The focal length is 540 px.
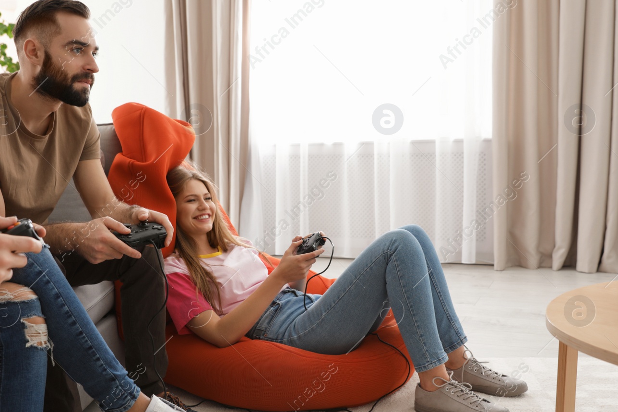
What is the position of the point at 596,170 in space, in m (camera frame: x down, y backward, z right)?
(-0.18, -2.81, 1.47)

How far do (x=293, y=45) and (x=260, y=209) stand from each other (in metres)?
1.04

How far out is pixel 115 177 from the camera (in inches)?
65.8

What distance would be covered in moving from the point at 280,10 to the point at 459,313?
6.94ft

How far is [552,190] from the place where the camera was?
3.01 meters

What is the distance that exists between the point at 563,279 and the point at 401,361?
163cm

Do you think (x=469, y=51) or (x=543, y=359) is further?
(x=469, y=51)

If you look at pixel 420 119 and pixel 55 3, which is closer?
pixel 55 3

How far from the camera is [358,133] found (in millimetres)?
3252

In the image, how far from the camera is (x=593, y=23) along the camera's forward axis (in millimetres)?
2790

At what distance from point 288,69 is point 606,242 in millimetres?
2017

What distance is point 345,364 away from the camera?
1.40m

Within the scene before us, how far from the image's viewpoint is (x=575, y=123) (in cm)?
287

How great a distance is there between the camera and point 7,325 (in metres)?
0.87

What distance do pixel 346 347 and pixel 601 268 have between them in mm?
2034

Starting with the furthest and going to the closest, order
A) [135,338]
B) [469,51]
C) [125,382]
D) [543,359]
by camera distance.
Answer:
[469,51] → [543,359] → [135,338] → [125,382]

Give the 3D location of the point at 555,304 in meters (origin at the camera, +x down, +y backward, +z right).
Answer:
(0.20, -1.08, 0.49)

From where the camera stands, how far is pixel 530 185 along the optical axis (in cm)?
298

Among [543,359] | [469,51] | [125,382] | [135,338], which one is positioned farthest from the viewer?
[469,51]

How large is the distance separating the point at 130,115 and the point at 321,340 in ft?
3.11

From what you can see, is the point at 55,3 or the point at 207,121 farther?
the point at 207,121

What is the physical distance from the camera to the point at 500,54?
293 centimetres

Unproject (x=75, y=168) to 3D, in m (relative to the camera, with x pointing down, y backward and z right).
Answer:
(-0.10, -1.46, -0.64)
